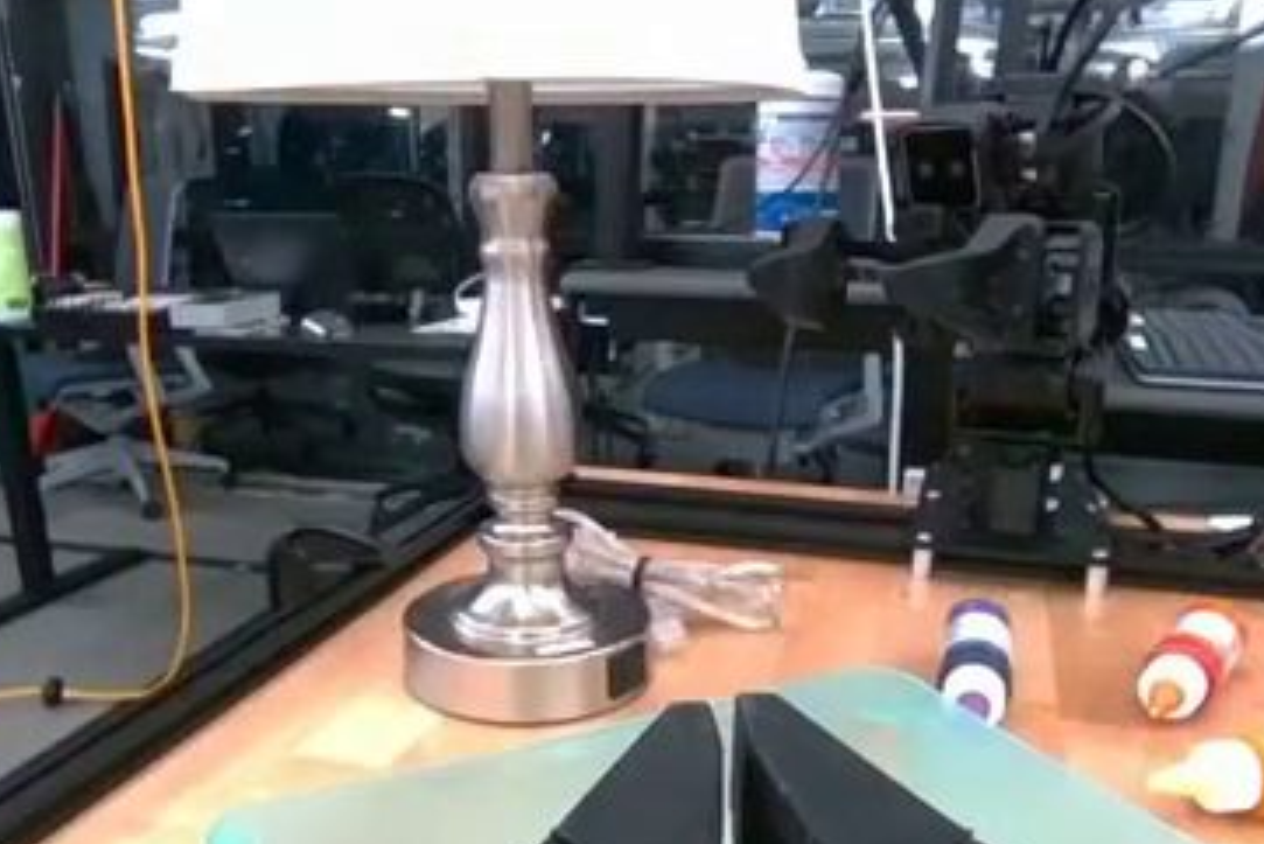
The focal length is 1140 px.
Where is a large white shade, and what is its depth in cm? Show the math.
Position in the image: (348, 5)
Endpoints: (183, 8), (793, 8)
Size in pixels = 793 − 183 = 610 px
Real size ≈ 26.2 cm
Distance = focal length × real size / size in pixels = 1140 × 26.2 / 610 = 49.0 cm
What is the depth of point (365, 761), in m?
0.488
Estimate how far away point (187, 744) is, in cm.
49.9
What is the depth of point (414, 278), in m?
2.279
